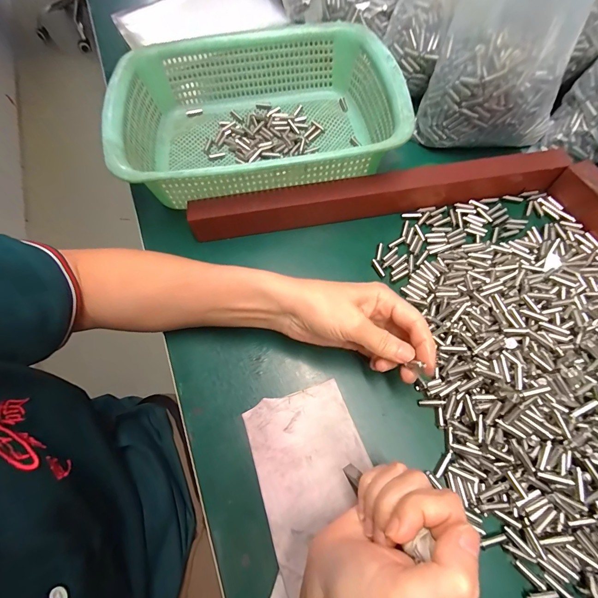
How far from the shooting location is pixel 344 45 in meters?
0.391

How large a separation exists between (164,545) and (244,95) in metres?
0.536

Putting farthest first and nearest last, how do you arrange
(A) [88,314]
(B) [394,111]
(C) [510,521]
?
(B) [394,111]
(A) [88,314]
(C) [510,521]

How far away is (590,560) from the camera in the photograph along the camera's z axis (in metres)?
0.215

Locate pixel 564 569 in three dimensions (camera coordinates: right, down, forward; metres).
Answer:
(0.178, 0.181, 0.217)

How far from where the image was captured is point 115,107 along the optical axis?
12.60 inches

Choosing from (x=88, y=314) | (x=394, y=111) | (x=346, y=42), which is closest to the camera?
(x=88, y=314)

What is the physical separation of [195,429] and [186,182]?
22.1cm

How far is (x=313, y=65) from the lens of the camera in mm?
413

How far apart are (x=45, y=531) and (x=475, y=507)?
27.7 cm

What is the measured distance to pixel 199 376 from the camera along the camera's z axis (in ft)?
0.940

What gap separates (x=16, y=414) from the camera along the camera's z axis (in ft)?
0.717

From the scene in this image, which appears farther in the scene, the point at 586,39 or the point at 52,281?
the point at 586,39

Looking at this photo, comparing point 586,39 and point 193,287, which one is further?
point 586,39

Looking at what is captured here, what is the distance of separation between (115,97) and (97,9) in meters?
0.554

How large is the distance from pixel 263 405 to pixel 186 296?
112 millimetres

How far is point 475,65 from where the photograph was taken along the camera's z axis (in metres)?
0.312

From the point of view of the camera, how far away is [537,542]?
22.4cm

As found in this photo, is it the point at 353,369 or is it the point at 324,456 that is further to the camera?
the point at 353,369

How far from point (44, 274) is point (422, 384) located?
305mm

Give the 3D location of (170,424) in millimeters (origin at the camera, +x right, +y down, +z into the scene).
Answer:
(-167, 163, 419)

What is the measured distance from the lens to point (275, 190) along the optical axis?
334 millimetres

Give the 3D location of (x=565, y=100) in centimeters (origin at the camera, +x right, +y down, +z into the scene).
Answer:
(30.9, -23.0, 37.5)
